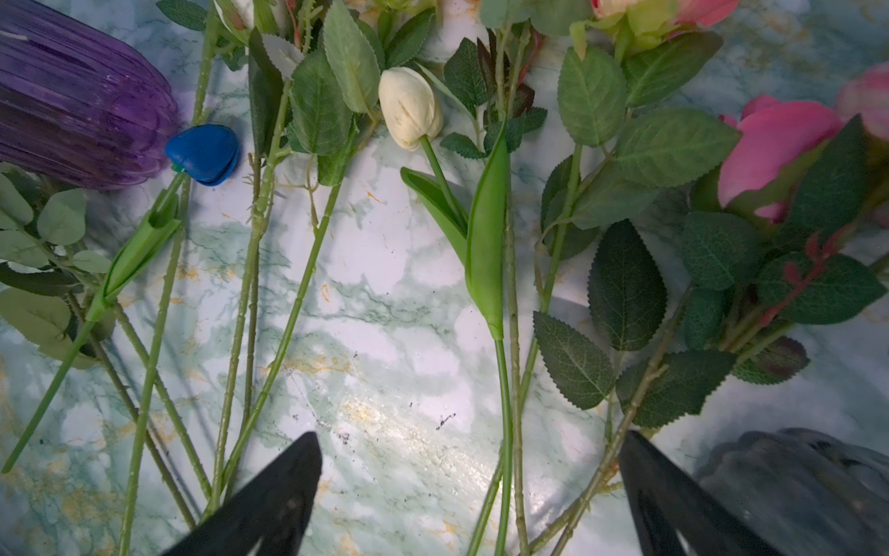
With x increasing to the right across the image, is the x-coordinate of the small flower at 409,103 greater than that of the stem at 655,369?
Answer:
no
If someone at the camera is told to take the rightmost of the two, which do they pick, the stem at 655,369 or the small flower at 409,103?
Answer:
the stem
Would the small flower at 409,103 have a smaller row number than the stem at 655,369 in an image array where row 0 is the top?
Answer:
yes
